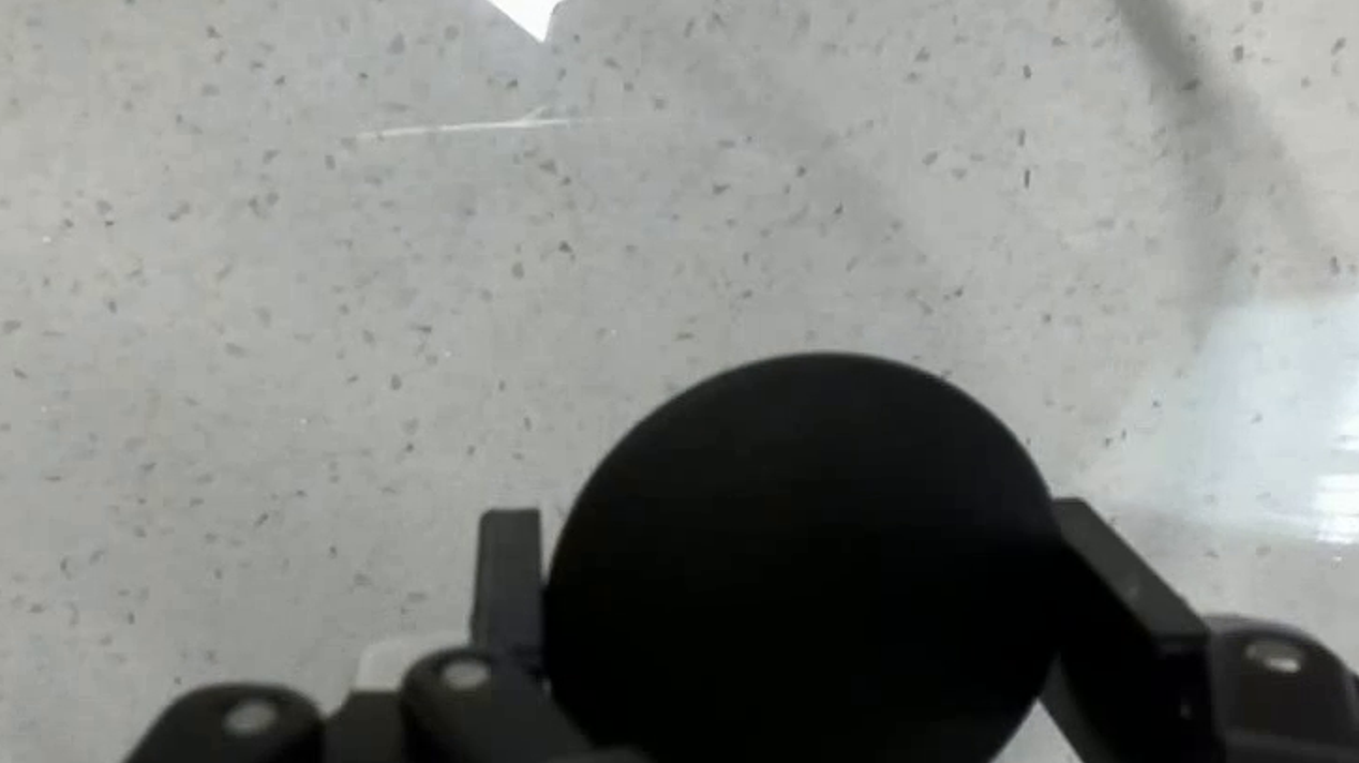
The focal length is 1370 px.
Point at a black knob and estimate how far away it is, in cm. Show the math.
Position in the image: (803, 430)
Opposite edges: (613, 446), (1013, 734)
Apparent span = √((1013 - 613)² + (734 - 446)²) = 493 px
Physical span ≈ 5.5 cm
Distance from the camera = focal length × physical span / apparent span = 1370 × 5.5 / 493 = 15.3 cm
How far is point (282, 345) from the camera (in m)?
0.278
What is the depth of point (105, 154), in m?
0.262
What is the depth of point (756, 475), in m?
0.148
